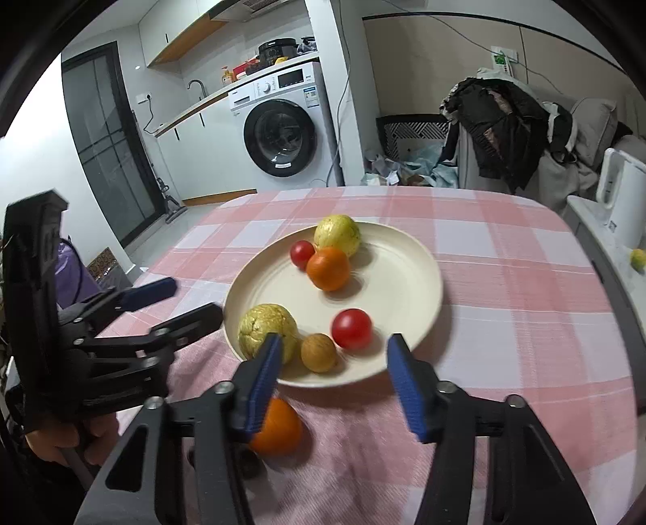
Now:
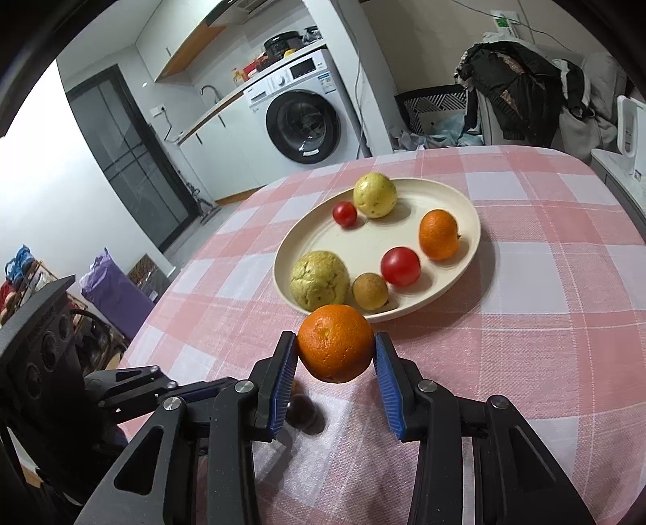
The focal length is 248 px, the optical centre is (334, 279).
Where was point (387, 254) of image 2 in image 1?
[340, 315]
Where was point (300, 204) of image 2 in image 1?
[261, 230]
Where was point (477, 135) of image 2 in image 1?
[452, 167]
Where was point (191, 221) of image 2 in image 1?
[157, 218]
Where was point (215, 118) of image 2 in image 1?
[196, 116]
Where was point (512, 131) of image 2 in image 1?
[490, 169]
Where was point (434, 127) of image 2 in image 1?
[410, 153]
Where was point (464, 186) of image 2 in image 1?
[431, 235]
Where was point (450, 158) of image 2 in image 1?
[422, 199]
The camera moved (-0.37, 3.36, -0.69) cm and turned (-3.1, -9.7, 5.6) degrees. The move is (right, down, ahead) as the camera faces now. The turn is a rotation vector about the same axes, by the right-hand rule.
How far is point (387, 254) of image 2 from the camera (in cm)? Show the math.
Same point in image 1: (340, 315)
Lens distortion: small
With the camera's turn undone = (340, 315) rotated by (3.1, 9.7, -5.6) degrees = (385, 299)
Disparity in y = 299 - 254 = 45 px
Pixels from centre = 299 - 279 = 20 px
Depth = (focal length × move down - pixels from centre × move ahead) / disparity = (248 × 3.36 - 20 × (-0.69)) / 45 = (833.28 - (-13.8)) / 45 = 847.08 / 45 = 18.8 cm
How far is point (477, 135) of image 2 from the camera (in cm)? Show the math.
Same point in image 1: (452, 167)
Lens distortion: too large to triangulate
Depth ≈ 114.4 cm
